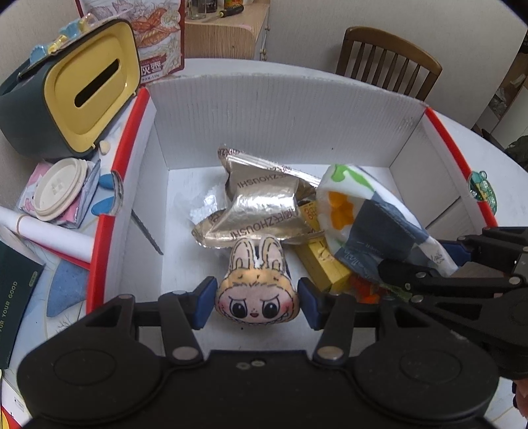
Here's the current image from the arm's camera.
- If the round lid at pixel (59,186) tows the peach-coloured plush rabbit-face charm at pixel (255,292) behind it, which way is the pair heading in the image, left or right?
- Left
- If you average the pixel positions of the round lid at pixel (59,186) and the silver foil packet at pixel (264,191), is the result to the left or right of the silver foil packet at pixel (264,191)?
- Left
